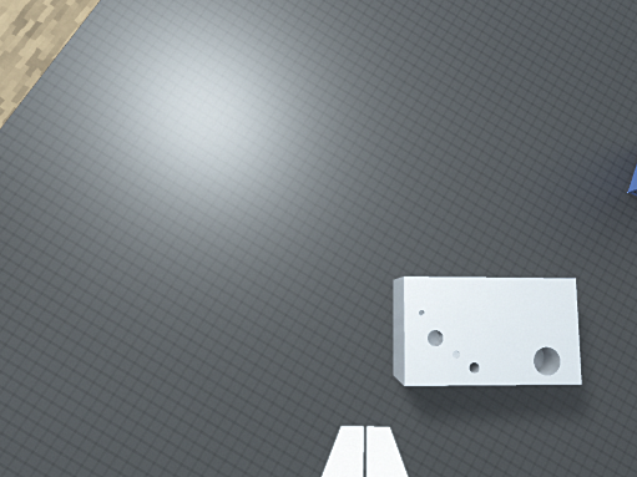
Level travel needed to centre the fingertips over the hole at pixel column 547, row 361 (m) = 0.155
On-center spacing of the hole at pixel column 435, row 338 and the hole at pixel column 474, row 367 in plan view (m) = 0.036
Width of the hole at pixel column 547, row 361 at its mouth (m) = 0.021
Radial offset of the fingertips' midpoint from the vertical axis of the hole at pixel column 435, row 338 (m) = 0.072
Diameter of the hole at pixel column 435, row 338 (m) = 0.012
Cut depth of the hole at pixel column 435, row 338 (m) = 0.014
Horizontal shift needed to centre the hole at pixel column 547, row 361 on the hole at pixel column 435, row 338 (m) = 0.086
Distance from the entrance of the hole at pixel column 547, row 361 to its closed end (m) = 0.027
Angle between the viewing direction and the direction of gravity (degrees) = 7
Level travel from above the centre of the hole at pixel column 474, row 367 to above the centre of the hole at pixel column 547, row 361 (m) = 0.055
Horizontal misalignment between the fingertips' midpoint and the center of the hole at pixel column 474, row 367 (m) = 0.100
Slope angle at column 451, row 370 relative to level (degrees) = 0
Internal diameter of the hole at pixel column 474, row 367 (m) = 0.008
